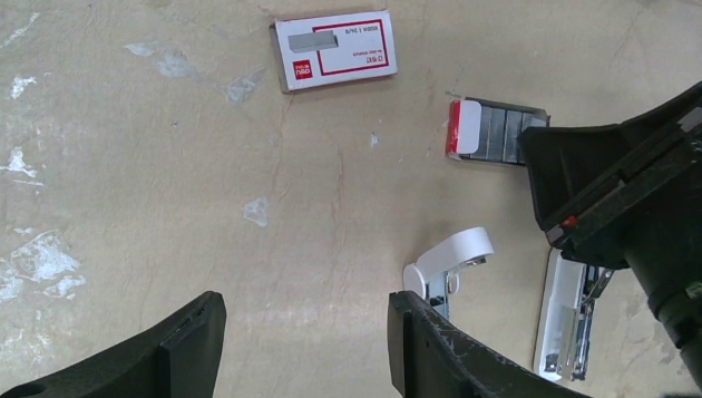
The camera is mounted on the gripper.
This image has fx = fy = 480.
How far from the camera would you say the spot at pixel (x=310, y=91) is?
28.6cm
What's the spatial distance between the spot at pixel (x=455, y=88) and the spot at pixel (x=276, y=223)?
14.8cm
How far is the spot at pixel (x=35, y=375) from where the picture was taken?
24.2cm
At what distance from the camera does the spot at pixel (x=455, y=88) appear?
32.3cm
